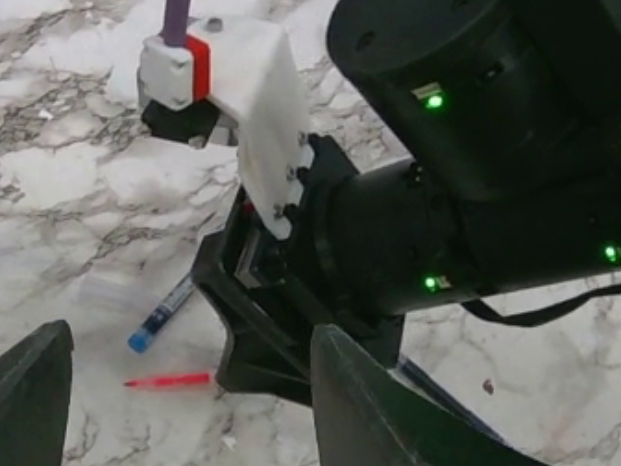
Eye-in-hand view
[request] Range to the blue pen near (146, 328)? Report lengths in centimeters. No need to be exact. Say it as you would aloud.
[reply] forty centimetres
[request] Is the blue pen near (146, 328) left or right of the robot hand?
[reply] left
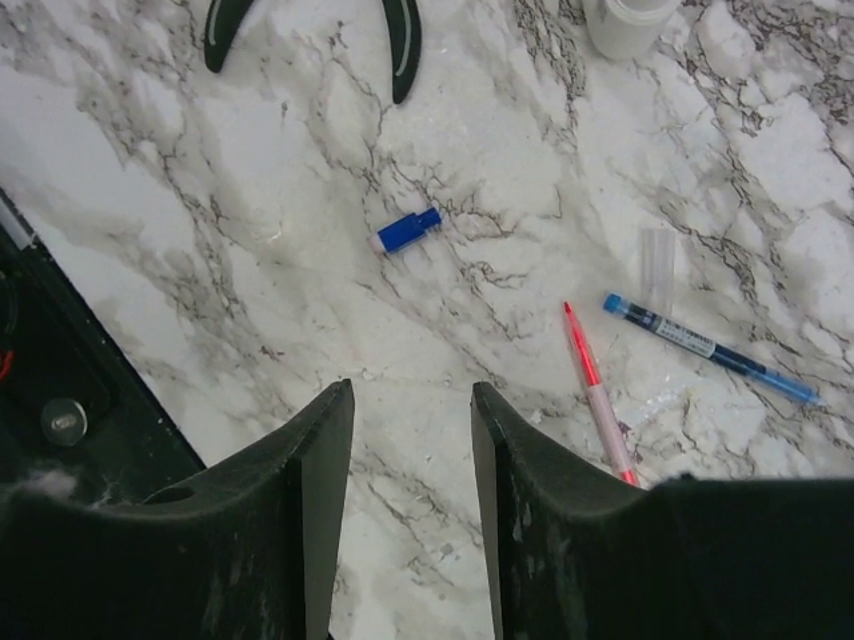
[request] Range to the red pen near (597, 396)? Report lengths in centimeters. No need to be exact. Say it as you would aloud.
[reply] twenty-seven centimetres
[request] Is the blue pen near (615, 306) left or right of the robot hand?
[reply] right
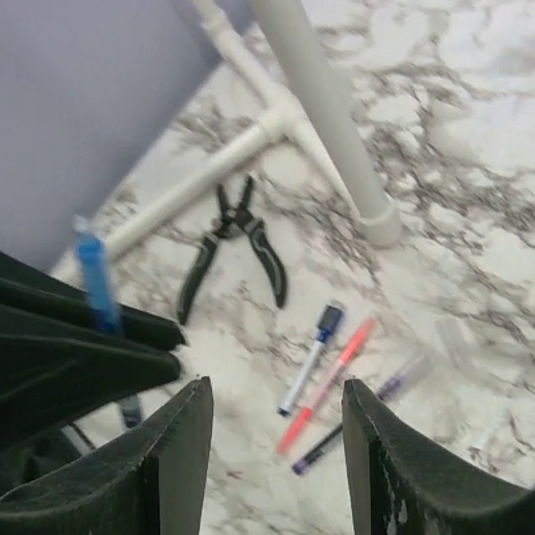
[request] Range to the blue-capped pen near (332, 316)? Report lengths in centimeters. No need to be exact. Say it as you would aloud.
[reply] forty-six centimetres
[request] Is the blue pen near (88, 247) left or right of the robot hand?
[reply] left
